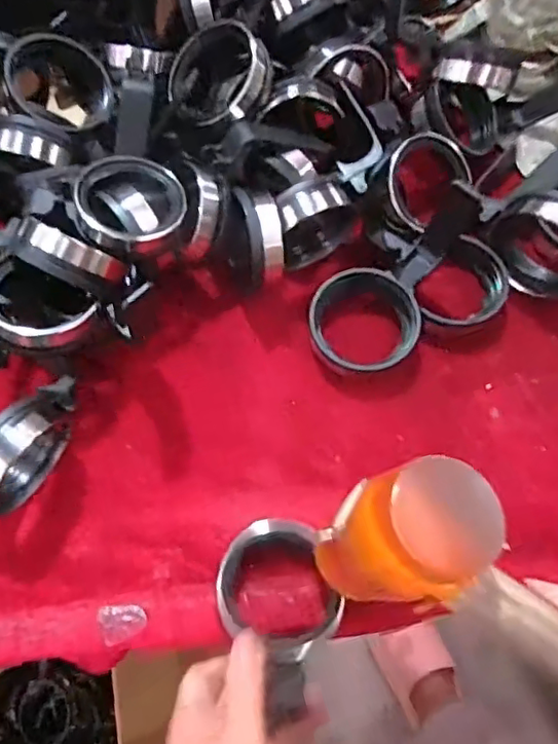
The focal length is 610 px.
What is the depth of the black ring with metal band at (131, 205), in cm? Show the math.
Endpoints: (73, 204), (188, 204)
Physical span ~ 7.4 cm
Span in the image = 188 - 73 = 115 px
Distance = focal length * physical span / span in the image = 610 * 7.4 / 115 = 39.3 cm
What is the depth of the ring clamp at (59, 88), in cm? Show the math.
Endpoints: (5, 84), (113, 84)
Physical span ~ 7.4 cm
Span in the image = 113 - 5 = 108 px
Distance = focal length * physical span / span in the image = 610 * 7.4 / 108 = 41.8 cm
